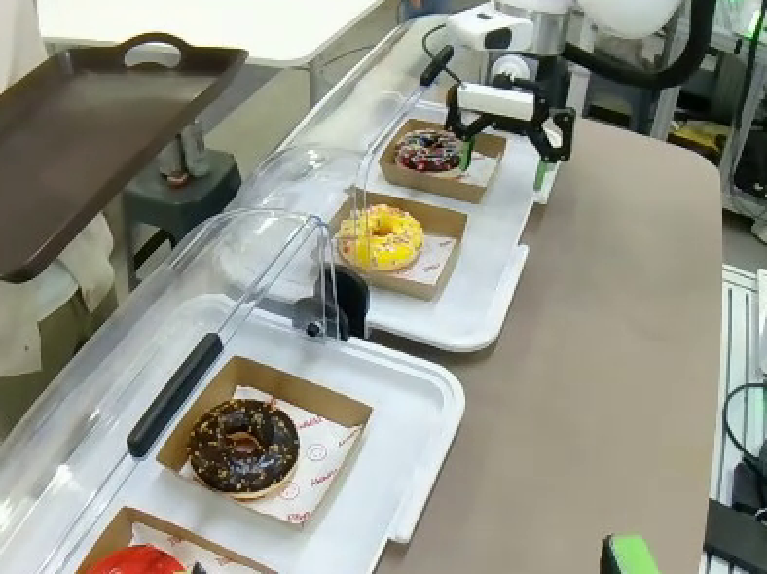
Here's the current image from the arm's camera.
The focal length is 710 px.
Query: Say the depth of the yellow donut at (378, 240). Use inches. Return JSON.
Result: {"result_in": 30}
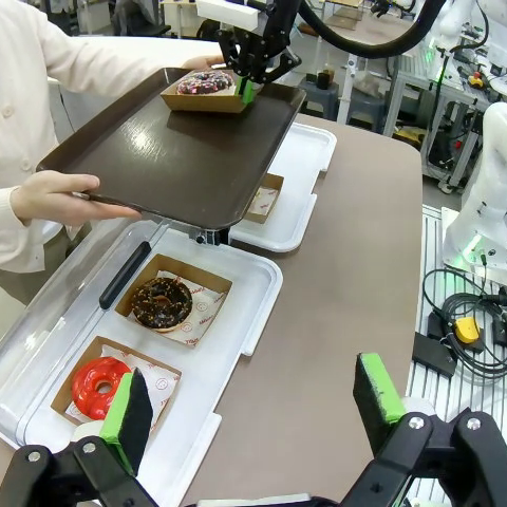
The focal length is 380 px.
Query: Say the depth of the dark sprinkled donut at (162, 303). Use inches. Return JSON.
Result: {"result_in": 23}
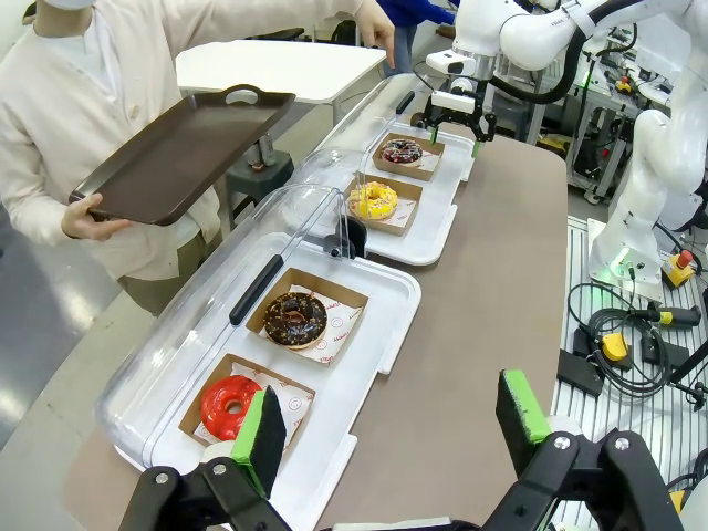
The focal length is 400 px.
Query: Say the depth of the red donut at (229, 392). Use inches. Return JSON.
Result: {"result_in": 19}
